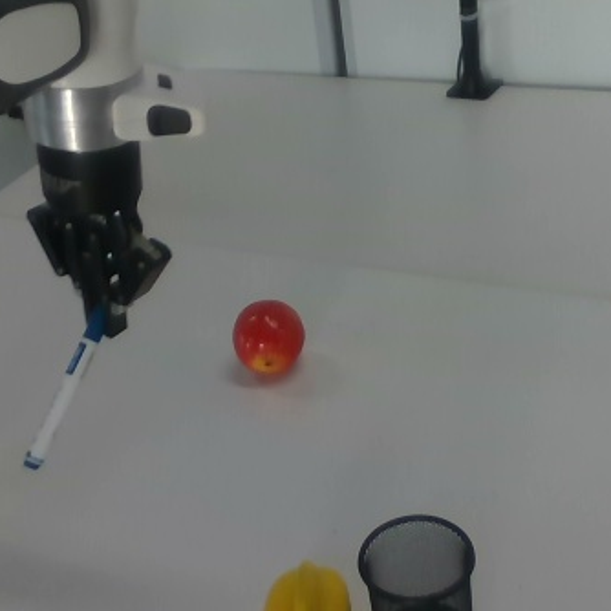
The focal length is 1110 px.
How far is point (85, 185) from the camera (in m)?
0.803
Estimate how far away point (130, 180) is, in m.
0.822
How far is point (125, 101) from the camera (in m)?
0.770
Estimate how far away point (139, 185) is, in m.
0.839
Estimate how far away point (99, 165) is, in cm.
79.6
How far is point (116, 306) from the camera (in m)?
0.889
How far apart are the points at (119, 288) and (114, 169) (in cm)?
11.0
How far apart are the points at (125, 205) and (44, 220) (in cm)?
9.6
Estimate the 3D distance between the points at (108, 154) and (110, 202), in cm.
3.6
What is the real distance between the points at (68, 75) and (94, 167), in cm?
7.4
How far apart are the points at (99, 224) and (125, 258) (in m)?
0.044
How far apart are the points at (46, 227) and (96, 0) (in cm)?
22.4
